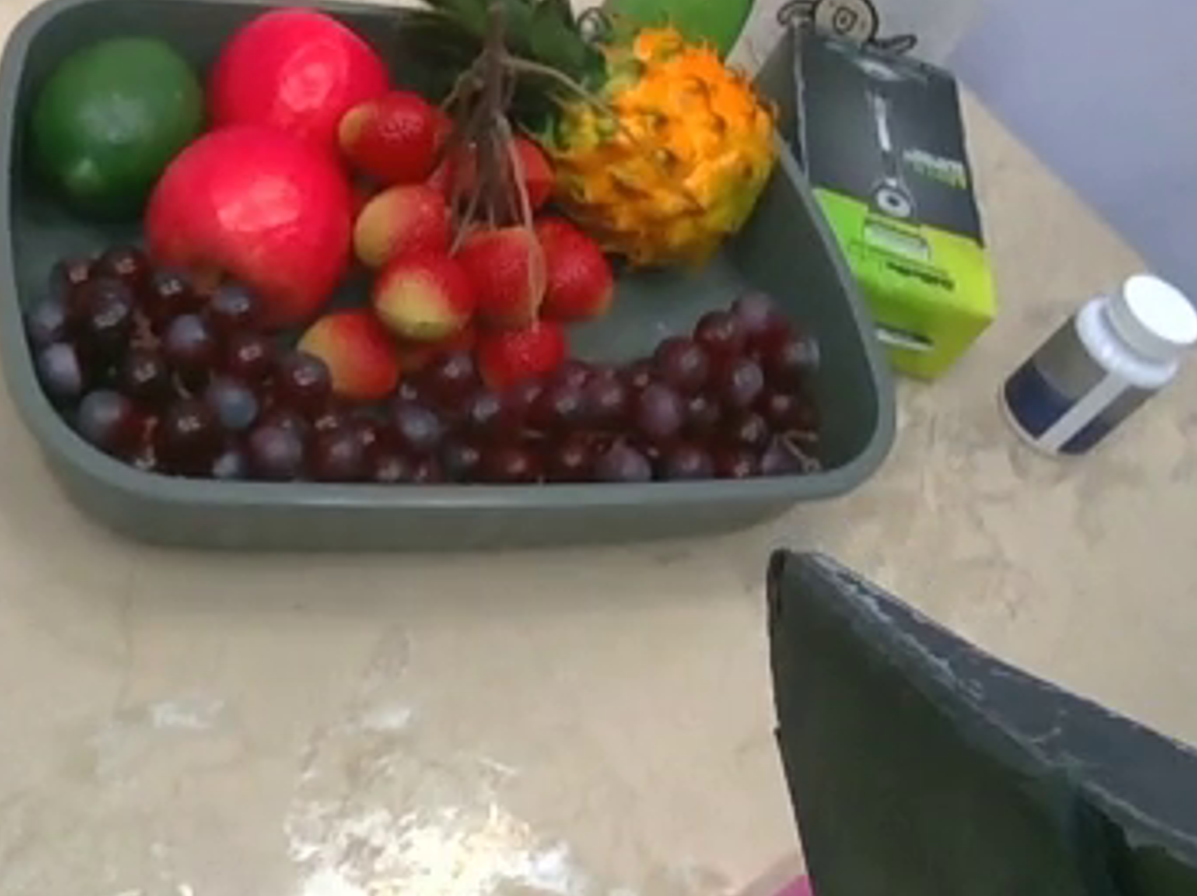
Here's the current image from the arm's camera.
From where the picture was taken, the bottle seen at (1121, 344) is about 60.1 cm away.
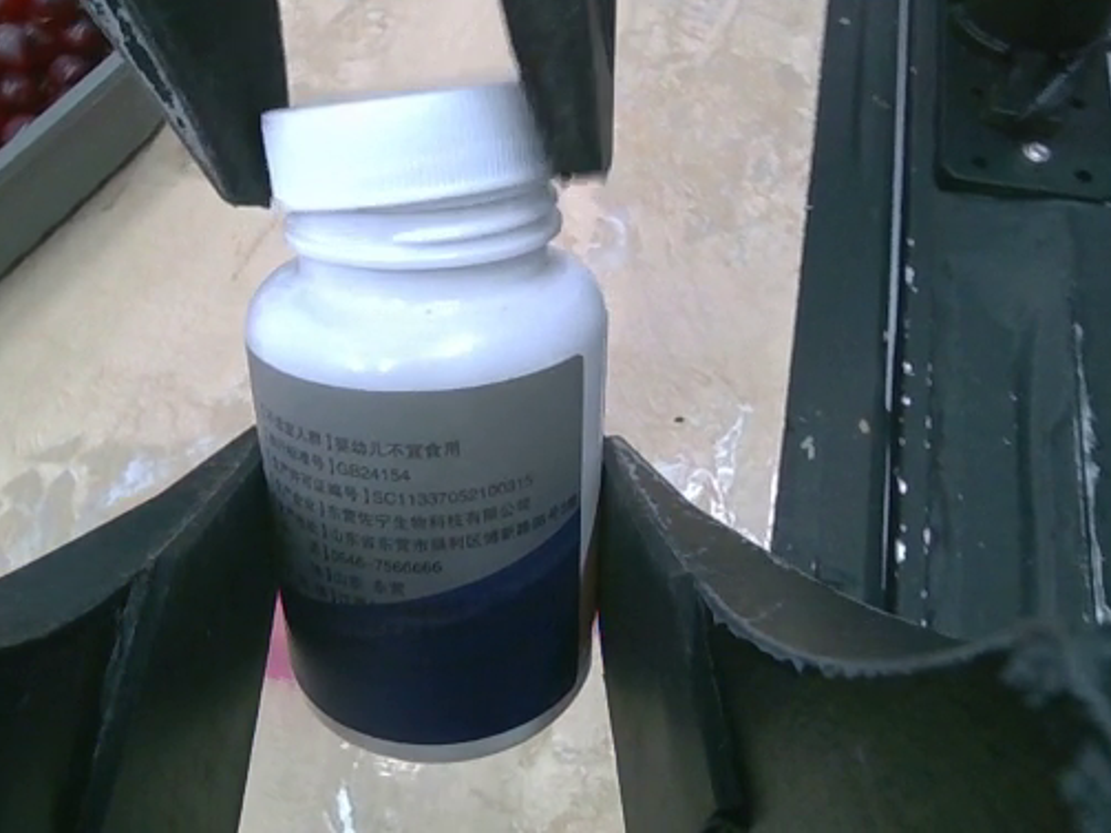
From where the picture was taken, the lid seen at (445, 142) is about 9.8 cm away.
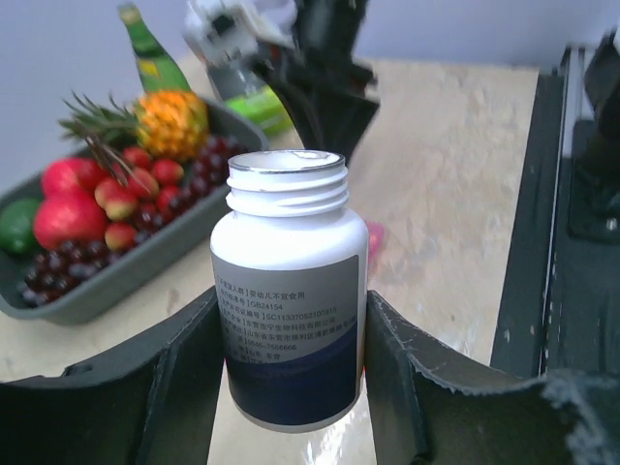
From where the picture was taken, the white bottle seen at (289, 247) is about 10.2 cm away.
